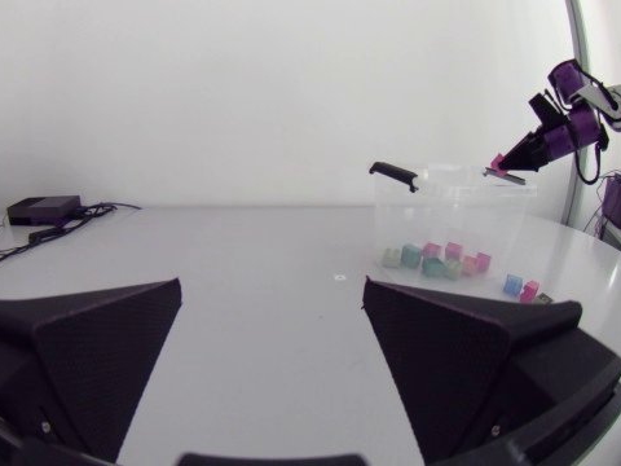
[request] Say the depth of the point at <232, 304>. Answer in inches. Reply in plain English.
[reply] Seen from the camera, the point at <232, 304> lies at a depth of 15.2 inches.
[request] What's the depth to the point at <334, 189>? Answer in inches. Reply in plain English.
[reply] Looking through the camera, the point at <334, 189> is about 32.4 inches away.
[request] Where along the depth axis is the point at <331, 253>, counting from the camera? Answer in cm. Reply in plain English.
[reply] From the viewpoint of this photo, the point at <331, 253> is 55.7 centimeters away.
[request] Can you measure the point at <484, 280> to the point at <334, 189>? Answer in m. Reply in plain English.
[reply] The actual distance between the point at <484, 280> and the point at <334, 189> is close to 0.485 meters.
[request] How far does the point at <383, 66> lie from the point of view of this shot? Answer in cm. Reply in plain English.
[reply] The range from the camera to the point at <383, 66> is 70.4 centimeters.
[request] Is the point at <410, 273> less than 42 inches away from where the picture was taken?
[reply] yes
